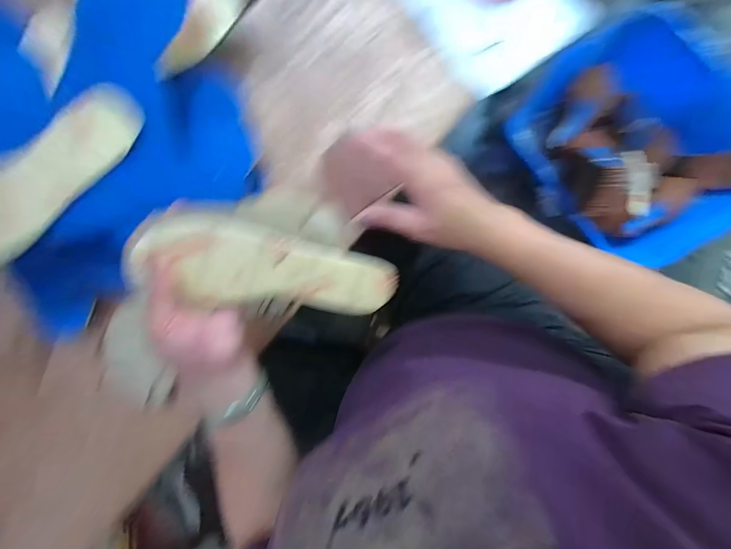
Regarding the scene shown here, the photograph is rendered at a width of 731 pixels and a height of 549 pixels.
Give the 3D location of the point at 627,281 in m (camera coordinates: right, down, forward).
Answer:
(0.224, 0.006, 0.270)

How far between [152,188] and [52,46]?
0.222 m

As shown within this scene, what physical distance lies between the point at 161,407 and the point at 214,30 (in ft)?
1.429

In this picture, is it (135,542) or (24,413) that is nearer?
(24,413)

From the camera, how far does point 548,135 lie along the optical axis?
921 millimetres

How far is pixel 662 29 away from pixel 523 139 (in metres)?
0.414

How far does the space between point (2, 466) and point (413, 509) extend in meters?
0.586

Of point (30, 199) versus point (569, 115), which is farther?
point (569, 115)

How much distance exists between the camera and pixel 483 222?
26.6cm

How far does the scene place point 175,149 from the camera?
342 millimetres

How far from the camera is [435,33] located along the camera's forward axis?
36.3cm

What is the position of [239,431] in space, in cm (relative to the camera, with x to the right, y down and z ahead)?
(-12.7, 15.8, 31.9)

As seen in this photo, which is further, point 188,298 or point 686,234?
point 686,234

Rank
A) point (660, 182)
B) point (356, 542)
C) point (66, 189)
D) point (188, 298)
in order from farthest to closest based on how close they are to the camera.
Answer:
point (660, 182) → point (66, 189) → point (188, 298) → point (356, 542)

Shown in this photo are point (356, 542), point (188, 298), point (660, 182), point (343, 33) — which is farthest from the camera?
point (660, 182)

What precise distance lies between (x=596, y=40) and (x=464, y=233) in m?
0.994

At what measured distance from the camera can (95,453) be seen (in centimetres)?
43.1

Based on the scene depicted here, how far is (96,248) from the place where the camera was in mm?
381

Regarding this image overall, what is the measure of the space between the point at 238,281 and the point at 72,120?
0.223 m

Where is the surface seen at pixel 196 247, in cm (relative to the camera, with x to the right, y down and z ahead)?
(-14.4, -2.3, 27.0)

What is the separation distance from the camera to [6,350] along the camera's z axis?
1.414 ft

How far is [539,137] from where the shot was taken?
3.040 feet

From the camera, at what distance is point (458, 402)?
20.4 centimetres
